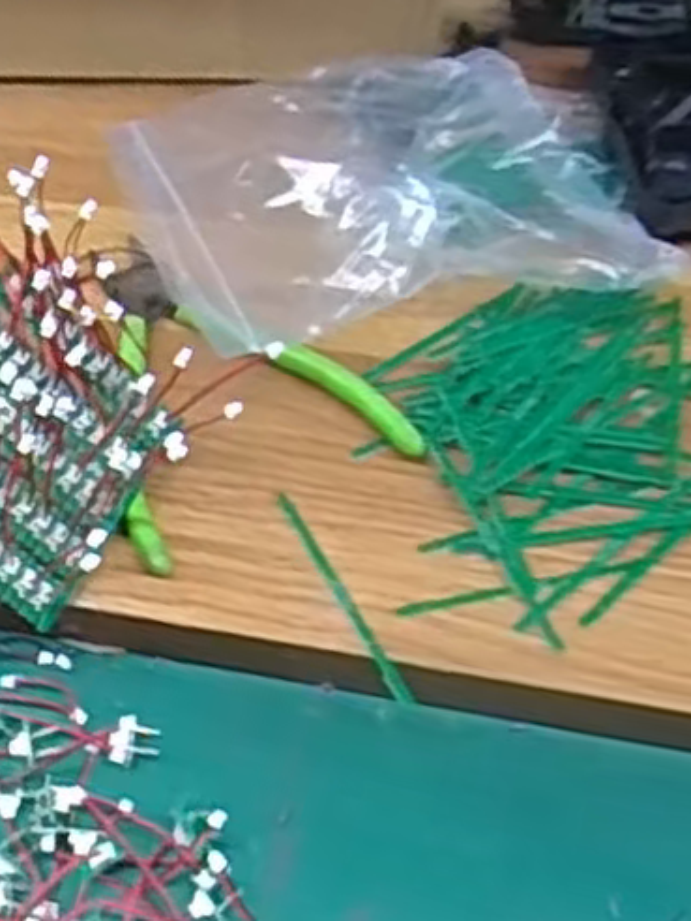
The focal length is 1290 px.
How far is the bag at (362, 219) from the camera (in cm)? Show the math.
Opposite edges: (139, 246), (601, 167)
Physical size ≈ 18.1 cm
Size in the image = √((601 − 139)² + (246 − 167)²) = 469 px
Distance = focal length × physical size / size in the image = 1290 × 18.1 / 469 = 49.8 cm
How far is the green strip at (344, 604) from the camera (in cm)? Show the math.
Opposite edges: (282, 493), (407, 704)
Physical size ≈ 8.0 cm
Size in the image = √((407 − 282)² + (704 − 493)²) = 245 px
Distance = focal length × physical size / size in the image = 1290 × 8.0 / 245 = 42.1 cm
